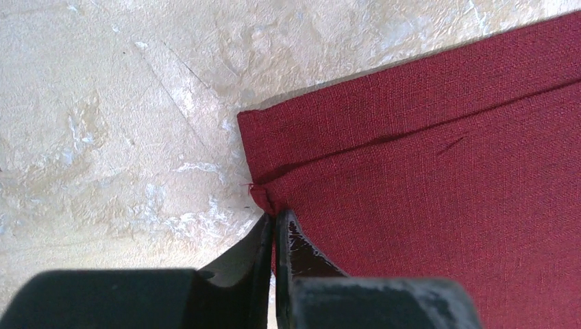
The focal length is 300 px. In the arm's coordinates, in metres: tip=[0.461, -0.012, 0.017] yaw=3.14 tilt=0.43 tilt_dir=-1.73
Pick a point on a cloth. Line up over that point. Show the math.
Cloth: pixel (418, 159)
Going straight down, the gripper lands at: (279, 215)
Error right in the image ≈ 0.068 m
Error up in the image ≈ 0.029 m
Image right, in the arm's axes = (cos(yaw), sin(yaw)) = (cos(3.14), sin(3.14)) = (-1.000, 0.002)
Image up, in the arm's axes = (-sin(yaw), cos(yaw)) = (-0.002, -1.000)
Move = error right · image right + error up · image up = 0.068 · (-1.000, 0.002) + 0.029 · (-0.002, -1.000) = (-0.068, -0.029) m
Target = tip + move = (0.461, -0.012) + (-0.068, -0.029) = (0.393, -0.041) m
Distance to move = √((-0.068)² + (-0.029)²) = 0.074 m
Already lined up (within 0.02 m)? 0.074 ≥ 0.02, so no
